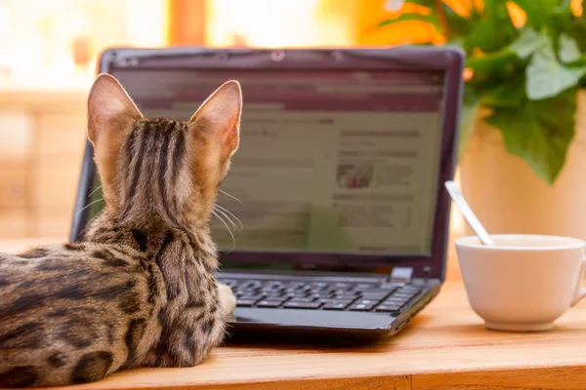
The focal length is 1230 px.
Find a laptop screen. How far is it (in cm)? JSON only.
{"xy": [317, 156], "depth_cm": 102.1}
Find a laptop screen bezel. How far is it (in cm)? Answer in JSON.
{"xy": [311, 63], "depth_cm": 104.1}
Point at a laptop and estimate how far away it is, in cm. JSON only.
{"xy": [316, 177], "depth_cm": 101.8}
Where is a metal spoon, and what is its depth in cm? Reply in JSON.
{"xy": [468, 213], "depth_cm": 87.6}
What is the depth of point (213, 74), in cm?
105.4
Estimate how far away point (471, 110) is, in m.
1.094
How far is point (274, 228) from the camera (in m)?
1.018
